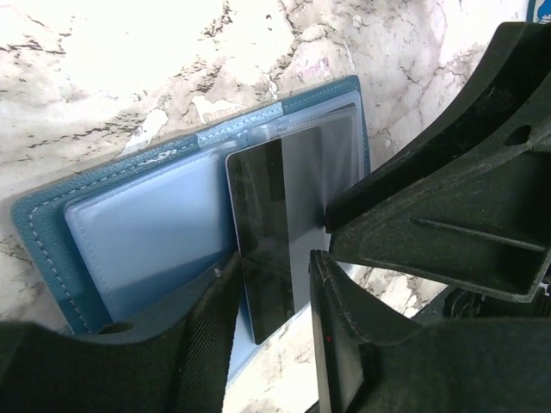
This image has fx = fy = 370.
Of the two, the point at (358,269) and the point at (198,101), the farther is the point at (358,269).
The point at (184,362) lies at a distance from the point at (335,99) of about 14 cm.
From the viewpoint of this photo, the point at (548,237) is 13 cm away.
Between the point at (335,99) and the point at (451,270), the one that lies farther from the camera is the point at (335,99).
